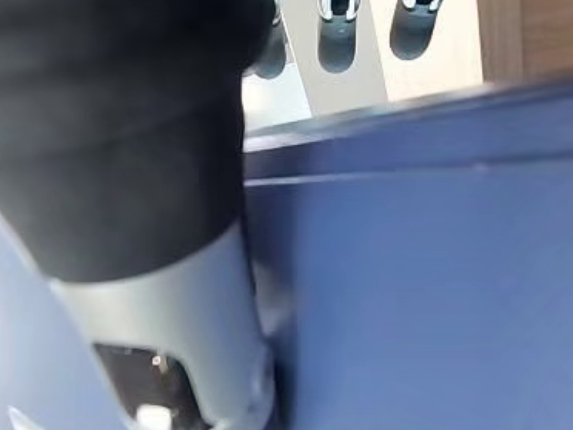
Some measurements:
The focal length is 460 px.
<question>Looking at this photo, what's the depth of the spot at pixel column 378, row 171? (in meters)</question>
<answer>0.089</answer>
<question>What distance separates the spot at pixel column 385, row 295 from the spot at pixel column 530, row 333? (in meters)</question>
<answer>0.026</answer>
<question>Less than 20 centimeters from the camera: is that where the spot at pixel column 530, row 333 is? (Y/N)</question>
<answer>Y.</answer>
